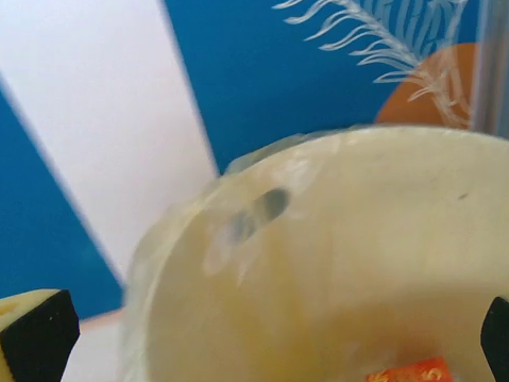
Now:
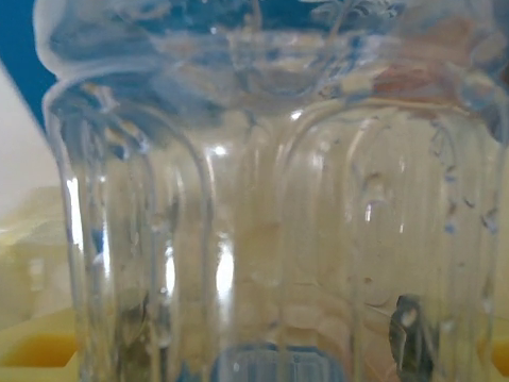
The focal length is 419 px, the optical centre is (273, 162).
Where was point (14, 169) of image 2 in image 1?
[182, 146]
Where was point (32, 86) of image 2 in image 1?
[201, 97]
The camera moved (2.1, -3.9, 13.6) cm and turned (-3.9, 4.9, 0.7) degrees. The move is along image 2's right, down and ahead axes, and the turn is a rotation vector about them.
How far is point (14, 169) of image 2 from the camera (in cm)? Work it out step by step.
Match in image 1: (182, 146)
Lens distortion: small
With the camera's turn undone = (182, 146) rotated by (3.9, -4.9, -0.7) degrees = (143, 118)
Parallax in x = 143 - 14 = 129 px
Pixels from centre = 143 - 273 = -130 px
Depth = (focal length · move right - pixels from centre · move ahead) / parallax = (419 · 2.1 - (-130) · 13.6) / 129 = (879.9 - (-1768)) / 129 = 2647.9 / 129 = 20.5 cm
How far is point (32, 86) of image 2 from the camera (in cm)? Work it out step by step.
Match in image 1: (201, 97)
Lens distortion: small
With the camera's turn undone = (201, 97) rotated by (3.9, -4.9, -0.7) degrees = (161, 67)
Parallax in x = 161 - 32 = 129 px
Pixels from centre = 161 - 273 = -112 px
Depth = (focal length · move right - pixels from centre · move ahead) / parallax = (419 · 2.1 - (-112) · 13.6) / 129 = (879.9 - (-1523.2)) / 129 = 2403.1 / 129 = 18.6 cm
